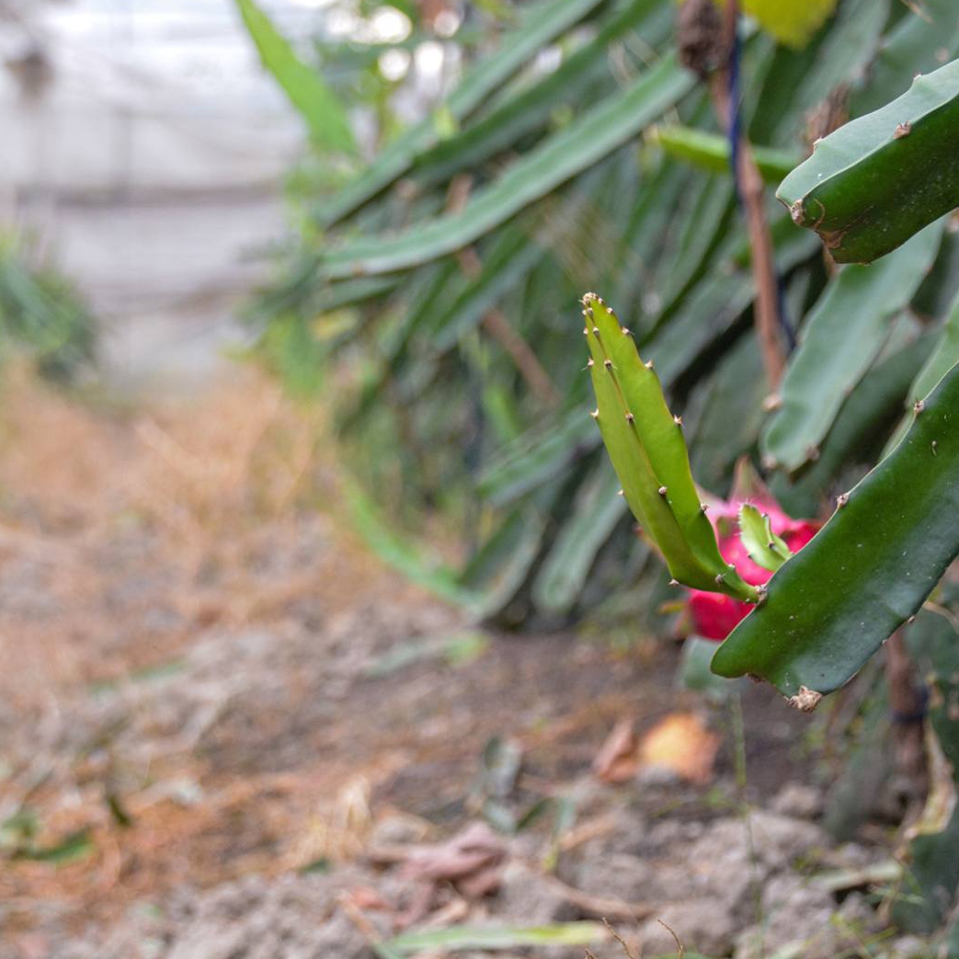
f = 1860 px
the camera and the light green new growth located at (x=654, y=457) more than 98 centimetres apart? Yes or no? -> no
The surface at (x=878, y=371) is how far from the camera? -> 95.8 centimetres
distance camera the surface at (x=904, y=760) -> 102.6 centimetres
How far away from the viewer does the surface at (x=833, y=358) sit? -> 94.8 centimetres
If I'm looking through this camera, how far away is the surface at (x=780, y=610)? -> 70.8 centimetres
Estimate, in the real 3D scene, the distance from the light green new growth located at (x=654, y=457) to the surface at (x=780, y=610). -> 7.5 centimetres
